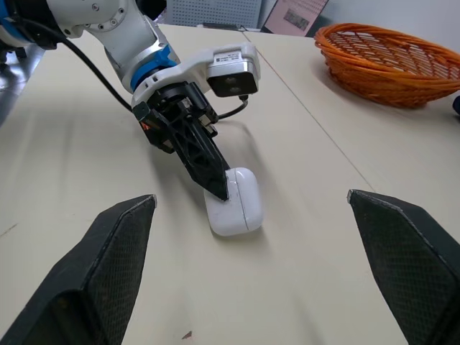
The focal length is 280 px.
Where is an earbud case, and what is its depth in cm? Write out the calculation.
Location: (234, 200)
Edges: (227, 170), (239, 233)
Span in the image = √((239 - 227)² + (233 - 170)²) = 64 px
Real span ≈ 5.1 cm
Distance = focal length × real span / span in the image = 280 × 5.1 / 64 = 22.3 cm
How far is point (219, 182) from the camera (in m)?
0.22
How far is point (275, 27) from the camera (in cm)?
107.3
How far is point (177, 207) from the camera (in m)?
0.25
